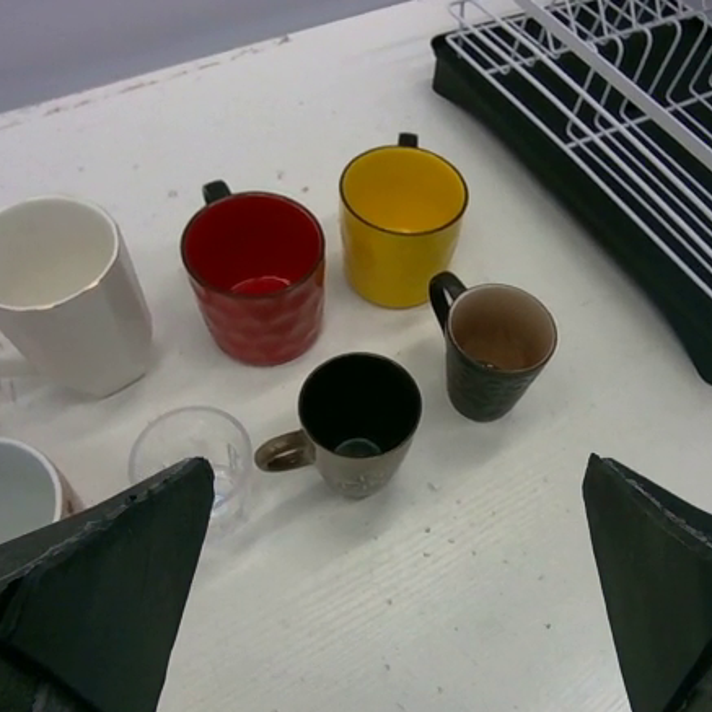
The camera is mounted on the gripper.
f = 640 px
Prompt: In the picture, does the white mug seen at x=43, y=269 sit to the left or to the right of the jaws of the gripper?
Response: left

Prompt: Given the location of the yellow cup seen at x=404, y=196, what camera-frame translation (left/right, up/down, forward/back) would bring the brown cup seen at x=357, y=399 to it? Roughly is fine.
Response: right 2 centimeters / up 15 centimeters / forward 10 centimeters

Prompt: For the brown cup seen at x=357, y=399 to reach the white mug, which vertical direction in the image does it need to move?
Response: up

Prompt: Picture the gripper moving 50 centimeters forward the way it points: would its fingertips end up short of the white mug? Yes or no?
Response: no

